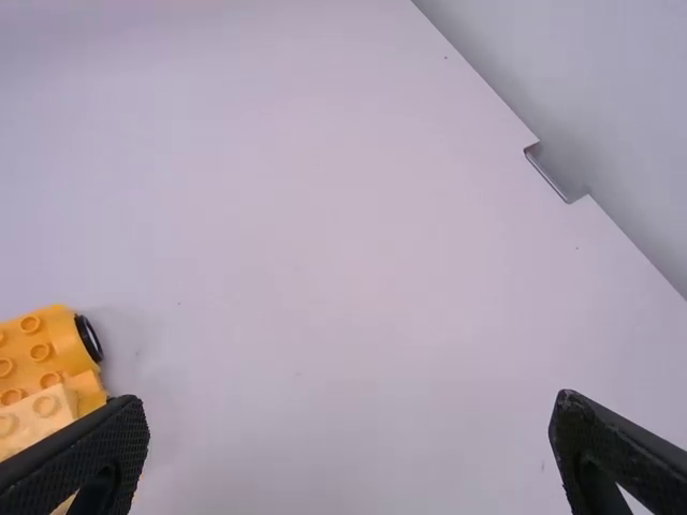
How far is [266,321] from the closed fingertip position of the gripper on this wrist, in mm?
173

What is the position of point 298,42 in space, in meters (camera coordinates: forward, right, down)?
(0.383, -0.042, -0.201)

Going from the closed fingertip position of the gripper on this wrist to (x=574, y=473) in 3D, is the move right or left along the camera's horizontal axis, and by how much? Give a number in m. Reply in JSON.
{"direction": "right", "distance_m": 0.046}

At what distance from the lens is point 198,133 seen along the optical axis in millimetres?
312

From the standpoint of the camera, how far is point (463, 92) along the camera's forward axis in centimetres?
40.4

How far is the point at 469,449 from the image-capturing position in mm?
253

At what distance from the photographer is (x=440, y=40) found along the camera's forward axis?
0.435m

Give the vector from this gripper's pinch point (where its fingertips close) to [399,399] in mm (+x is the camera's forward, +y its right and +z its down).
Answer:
(162, 33, 49)

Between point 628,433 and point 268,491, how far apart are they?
7.73 inches

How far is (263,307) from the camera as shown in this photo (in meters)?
0.264

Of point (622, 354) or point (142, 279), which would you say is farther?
point (622, 354)

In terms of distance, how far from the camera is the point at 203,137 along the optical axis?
0.311 metres

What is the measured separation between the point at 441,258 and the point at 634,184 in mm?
203

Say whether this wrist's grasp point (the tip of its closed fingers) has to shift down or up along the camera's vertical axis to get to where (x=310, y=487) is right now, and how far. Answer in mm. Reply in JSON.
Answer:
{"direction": "down", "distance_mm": 87}

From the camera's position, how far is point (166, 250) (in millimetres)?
267

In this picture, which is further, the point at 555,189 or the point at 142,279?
the point at 555,189

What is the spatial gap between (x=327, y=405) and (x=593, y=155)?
0.332 m

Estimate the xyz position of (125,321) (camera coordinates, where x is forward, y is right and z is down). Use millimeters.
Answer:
(242, -127, 34)

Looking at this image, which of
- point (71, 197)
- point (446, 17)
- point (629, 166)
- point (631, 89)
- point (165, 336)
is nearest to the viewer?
point (165, 336)

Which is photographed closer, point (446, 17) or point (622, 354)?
point (622, 354)

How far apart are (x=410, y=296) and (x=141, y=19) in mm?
321

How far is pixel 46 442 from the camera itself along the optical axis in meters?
0.070

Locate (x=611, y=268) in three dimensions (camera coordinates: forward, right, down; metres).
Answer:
(0.345, 0.220, 0.005)

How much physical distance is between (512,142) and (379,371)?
257mm

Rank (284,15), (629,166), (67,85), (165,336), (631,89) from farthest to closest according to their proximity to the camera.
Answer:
(284,15) → (629,166) → (631,89) → (67,85) → (165,336)

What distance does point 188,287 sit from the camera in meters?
0.259

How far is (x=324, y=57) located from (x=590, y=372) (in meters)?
0.338
